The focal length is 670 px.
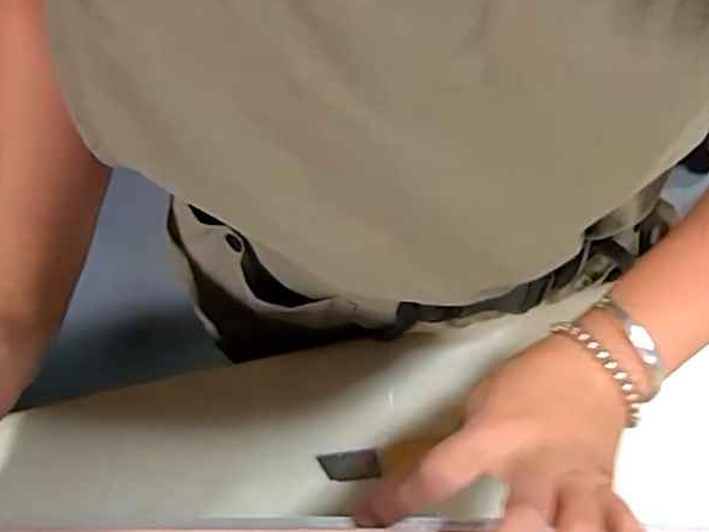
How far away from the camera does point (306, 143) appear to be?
217mm

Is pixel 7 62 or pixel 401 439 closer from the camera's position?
pixel 7 62

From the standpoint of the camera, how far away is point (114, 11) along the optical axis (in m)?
0.200

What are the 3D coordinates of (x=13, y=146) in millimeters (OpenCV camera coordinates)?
(-183, -64, 372)

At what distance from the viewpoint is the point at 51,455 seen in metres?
0.445

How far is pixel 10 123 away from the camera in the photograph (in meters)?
0.370

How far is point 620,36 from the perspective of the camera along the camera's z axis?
6.50 inches

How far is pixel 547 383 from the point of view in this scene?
31.2cm

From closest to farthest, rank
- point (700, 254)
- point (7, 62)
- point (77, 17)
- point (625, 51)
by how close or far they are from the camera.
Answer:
point (625, 51) → point (77, 17) → point (700, 254) → point (7, 62)

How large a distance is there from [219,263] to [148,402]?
10.8cm

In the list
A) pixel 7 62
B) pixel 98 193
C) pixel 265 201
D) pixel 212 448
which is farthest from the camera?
pixel 212 448

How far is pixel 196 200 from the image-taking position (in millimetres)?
291

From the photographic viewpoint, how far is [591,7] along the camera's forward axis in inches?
6.31

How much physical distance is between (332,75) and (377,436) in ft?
0.937

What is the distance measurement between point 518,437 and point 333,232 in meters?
0.122

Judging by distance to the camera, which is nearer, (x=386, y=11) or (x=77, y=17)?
(x=386, y=11)

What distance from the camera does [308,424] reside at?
1.442 ft

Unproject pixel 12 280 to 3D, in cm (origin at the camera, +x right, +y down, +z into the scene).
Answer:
(-18.0, 0.8, 36.4)

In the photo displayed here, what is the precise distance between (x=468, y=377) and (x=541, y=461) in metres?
0.148

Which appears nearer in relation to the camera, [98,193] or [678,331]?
[678,331]

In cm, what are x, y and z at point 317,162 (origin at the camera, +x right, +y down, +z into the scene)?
(-1.2, -3.5, 22.6)

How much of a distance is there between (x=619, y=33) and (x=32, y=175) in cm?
31.9

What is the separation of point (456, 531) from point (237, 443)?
184 millimetres
